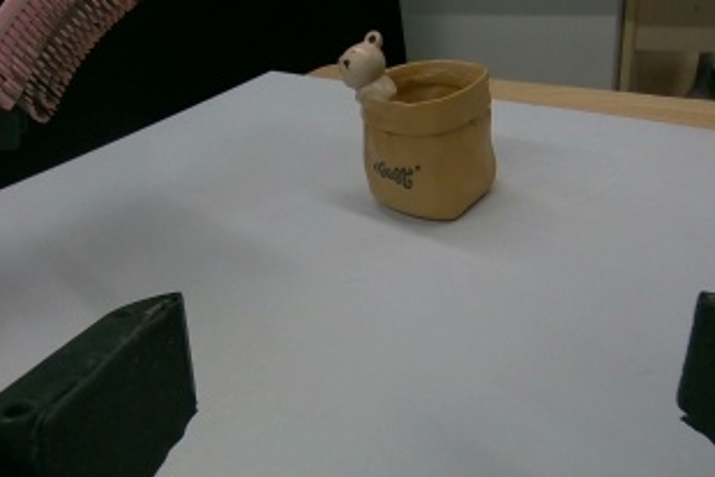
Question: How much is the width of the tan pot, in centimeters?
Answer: 7.4 cm

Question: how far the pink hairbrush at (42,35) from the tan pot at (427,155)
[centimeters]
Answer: 21.7 cm

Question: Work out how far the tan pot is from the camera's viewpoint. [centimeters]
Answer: 28.3 cm

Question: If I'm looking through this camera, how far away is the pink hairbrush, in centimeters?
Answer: 26.7 cm

